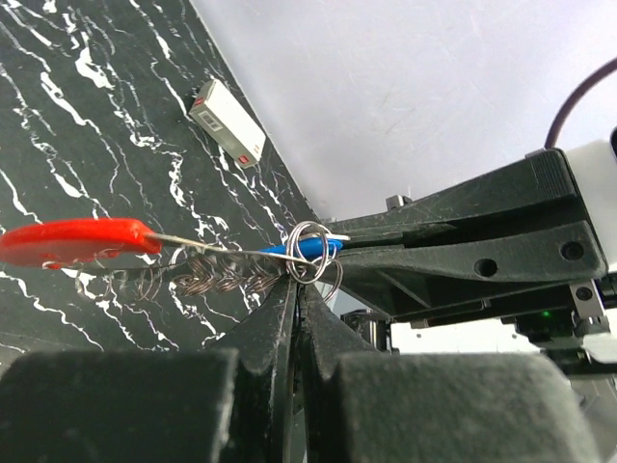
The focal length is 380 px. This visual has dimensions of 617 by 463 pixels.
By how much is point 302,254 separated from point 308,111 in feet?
1.781

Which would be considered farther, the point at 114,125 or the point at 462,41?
the point at 462,41

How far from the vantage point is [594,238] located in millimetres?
153

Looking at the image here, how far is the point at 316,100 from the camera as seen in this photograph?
2.065 feet

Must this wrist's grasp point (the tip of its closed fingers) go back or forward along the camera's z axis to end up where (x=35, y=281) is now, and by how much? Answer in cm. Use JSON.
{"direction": "forward", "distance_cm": 14.7}

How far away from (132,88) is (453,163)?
498 mm

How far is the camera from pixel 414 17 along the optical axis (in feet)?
1.701

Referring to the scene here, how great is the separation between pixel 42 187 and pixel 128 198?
81 mm

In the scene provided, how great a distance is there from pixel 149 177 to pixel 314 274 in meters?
0.333

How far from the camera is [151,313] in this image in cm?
38.1

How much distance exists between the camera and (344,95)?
61.2cm

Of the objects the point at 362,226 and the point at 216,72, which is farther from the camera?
the point at 216,72

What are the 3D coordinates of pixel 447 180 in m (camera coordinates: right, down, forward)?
(0.257, -0.093, 0.662)

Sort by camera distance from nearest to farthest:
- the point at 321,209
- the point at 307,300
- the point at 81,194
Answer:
the point at 307,300
the point at 81,194
the point at 321,209

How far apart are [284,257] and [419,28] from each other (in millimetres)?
516

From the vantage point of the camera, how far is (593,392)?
75.5cm

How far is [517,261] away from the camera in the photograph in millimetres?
156

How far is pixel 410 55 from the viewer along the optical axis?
54.9 cm

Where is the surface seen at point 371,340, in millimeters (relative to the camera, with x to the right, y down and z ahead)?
(95, 144, 514)

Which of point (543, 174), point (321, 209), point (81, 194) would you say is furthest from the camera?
point (321, 209)

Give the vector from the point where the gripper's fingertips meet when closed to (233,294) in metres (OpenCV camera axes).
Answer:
(-0.086, 0.060, 0.343)

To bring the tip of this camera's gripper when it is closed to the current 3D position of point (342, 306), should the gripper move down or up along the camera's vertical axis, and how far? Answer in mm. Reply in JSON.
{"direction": "down", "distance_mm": 123}

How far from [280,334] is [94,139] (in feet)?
1.187

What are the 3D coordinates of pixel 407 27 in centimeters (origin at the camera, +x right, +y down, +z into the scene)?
(14.9, -29.1, 52.8)

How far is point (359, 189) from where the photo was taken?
724 mm

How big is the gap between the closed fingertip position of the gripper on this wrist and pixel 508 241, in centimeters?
9.1

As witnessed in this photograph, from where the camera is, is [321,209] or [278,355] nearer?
[278,355]
